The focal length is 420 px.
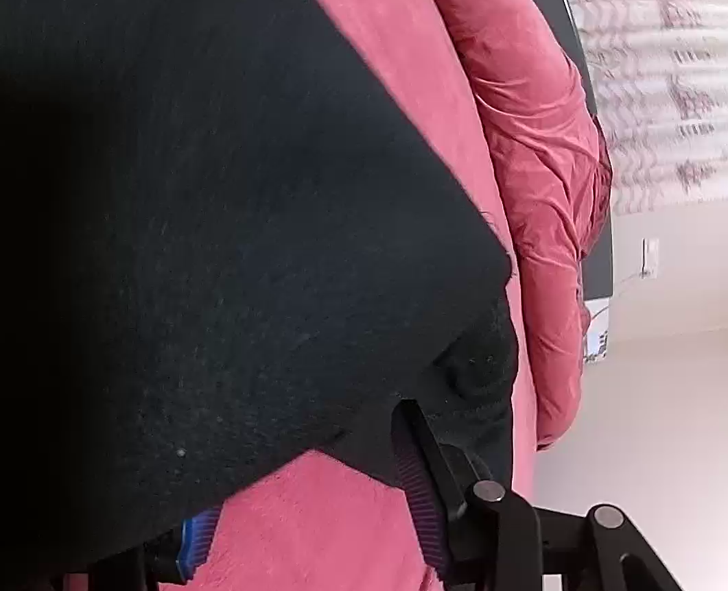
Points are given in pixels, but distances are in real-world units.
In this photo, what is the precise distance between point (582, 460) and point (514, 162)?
169.3cm

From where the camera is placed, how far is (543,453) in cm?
199.2

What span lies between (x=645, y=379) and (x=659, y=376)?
9.7 cm

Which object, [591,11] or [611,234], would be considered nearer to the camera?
[591,11]

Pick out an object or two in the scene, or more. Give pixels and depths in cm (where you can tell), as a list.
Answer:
- patterned curtain (702, 22)
- bunched pink quilt (529, 147): 88.5 cm

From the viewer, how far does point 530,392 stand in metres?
1.106

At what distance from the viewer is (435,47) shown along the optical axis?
1.748 ft

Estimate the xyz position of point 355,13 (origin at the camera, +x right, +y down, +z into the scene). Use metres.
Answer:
(-0.001, -0.212, 0.268)

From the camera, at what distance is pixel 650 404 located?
6.318ft

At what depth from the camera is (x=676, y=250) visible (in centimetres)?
180.6

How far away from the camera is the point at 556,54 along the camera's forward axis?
2.717 ft

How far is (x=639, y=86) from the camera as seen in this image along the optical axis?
1.299 metres

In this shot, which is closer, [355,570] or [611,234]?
[355,570]

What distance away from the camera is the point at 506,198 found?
3.100ft

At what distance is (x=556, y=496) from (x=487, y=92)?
6.045ft

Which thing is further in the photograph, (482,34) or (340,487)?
(482,34)

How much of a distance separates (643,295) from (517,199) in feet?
5.572

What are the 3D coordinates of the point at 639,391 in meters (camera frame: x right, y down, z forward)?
(1.605, 0.540, 2.022)
